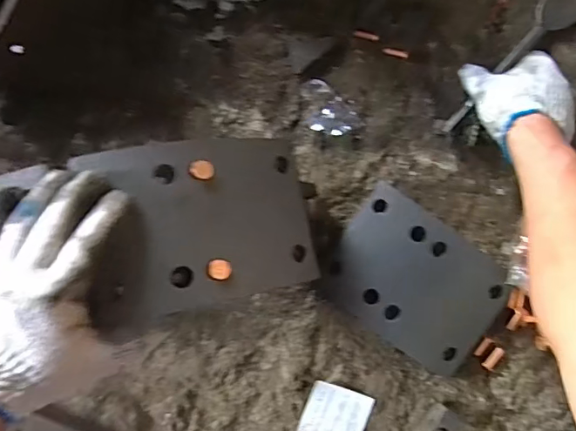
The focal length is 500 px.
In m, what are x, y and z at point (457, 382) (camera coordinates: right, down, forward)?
(0.184, 0.179, 0.530)

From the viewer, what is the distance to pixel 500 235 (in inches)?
20.70

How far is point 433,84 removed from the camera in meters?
0.545

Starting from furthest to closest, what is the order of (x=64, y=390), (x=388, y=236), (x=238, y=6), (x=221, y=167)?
1. (x=238, y=6)
2. (x=388, y=236)
3. (x=221, y=167)
4. (x=64, y=390)

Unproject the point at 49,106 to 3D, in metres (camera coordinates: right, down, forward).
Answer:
(-0.253, -0.119, 0.571)

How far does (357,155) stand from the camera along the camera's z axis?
55.1 cm

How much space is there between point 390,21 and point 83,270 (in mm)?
413

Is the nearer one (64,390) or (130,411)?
(64,390)

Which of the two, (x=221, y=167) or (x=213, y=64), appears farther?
(x=213, y=64)

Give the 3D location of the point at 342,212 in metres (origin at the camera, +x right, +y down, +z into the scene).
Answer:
(0.062, -0.004, 0.550)

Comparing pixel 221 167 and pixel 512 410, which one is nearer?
pixel 221 167

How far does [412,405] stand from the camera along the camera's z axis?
53.3 cm

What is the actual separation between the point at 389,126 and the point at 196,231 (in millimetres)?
260

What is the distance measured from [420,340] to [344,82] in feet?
0.957

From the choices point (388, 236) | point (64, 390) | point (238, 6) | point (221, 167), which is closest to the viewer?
point (64, 390)

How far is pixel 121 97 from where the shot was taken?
585mm

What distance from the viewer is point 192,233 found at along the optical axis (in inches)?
15.76

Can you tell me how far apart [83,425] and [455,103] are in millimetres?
527

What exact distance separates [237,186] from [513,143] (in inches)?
9.64

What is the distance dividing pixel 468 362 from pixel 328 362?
5.87 inches

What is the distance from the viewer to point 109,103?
584 millimetres

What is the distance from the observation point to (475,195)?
53.9 centimetres

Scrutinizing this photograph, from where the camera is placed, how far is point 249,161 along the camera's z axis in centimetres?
43.1
